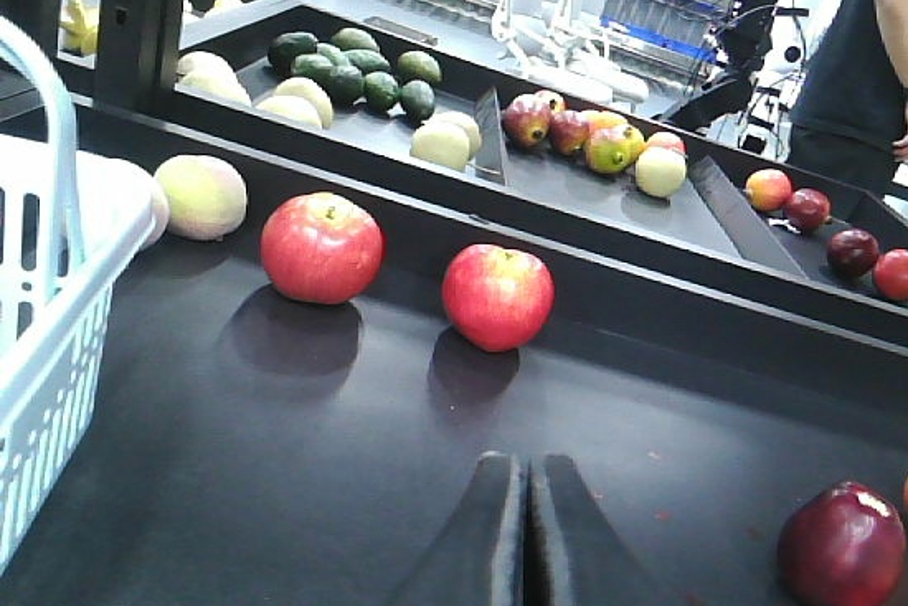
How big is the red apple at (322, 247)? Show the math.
Actual span ~ 9.9 cm
Opposite edges: (261, 247), (383, 247)
Span in pixels = 383 - 261 = 122 px
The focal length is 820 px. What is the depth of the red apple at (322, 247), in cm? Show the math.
Distance from the camera = focal length * actual span / span in pixels = 820 * 9.9 / 122 = 66.5 cm
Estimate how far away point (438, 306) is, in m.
0.783
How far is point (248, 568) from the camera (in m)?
0.436
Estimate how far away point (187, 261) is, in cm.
70.0
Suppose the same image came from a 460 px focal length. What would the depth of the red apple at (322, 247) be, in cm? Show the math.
Distance from the camera = focal length * actual span / span in pixels = 460 * 9.9 / 122 = 37.3 cm
